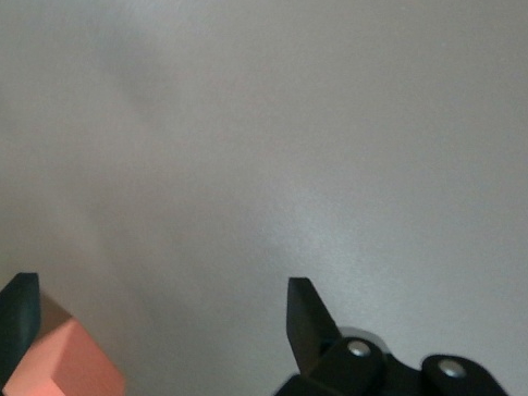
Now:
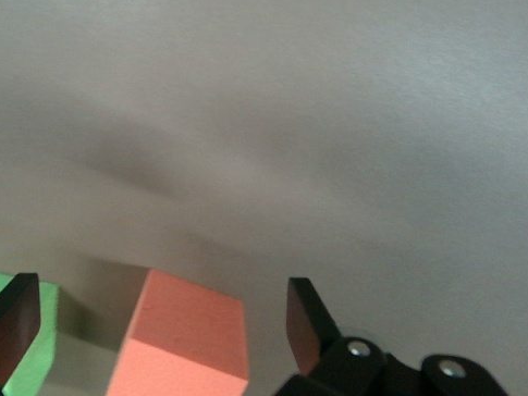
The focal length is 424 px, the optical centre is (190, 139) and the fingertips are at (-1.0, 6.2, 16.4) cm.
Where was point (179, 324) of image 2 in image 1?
[83, 381]
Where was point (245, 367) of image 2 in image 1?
out of view
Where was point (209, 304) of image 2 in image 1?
[104, 371]
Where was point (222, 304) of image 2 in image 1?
[112, 375]
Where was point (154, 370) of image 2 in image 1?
out of view
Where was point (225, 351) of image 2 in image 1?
out of view
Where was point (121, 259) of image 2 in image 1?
[53, 295]
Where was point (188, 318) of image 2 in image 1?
[89, 378]
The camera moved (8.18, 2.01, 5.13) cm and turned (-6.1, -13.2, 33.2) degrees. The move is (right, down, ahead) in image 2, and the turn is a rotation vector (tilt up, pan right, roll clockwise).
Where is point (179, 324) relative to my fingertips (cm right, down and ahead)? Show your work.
Match in image 1: (83, 381)
Lens distortion: small
With the camera's turn undone = (83, 381) rotated by (6.1, 13.2, -33.2) degrees = (310, 318)
Parallax in x = 310 − 179 = 131 px
Pixels from centre = 310 − 190 = 120 px
Depth = (focal length × move right − pixels from centre × move ahead) / parallax = (424 × 8.18 − 120 × 5.13) / 131 = (3468.32 − 615.6) / 131 = 2852.72 / 131 = 21.8 cm
Right of the camera = (x − centre x) × depth / focal length = (179 − 190) × 21.8 / 424 = -0.6 cm
Down from the camera = (y − centre y) × depth / focal length = (324 − 139) × 21.8 / 424 = 9.5 cm
From the fingertips = (right, down, depth) − fingertips = (-0.6, 9.5, 21.8) − (-1.0, 6.2, 16.4) = (0.4, 3.3, 5.4) cm
Would the fingertips close on that exact spot? no
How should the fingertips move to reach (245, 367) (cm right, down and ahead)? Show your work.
Match in image 1: out of view, so can't triangulate
Depth by eye ≈ 20.6 cm
Right of the camera = (x − centre x) × depth / focal length = (245 − 190) × 20.6 / 424 = 2.7 cm
Down from the camera = (y − centre y) × depth / focal length = (367 − 139) × 20.6 / 424 = 11.1 cm
From the fingertips = (right, down, depth) − fingertips = (2.7, 11.1, 20.6) − (-1.0, 6.2, 16.4) = (3.7, 4.9, 4.2) cm
Would the fingertips close on that exact spot? no
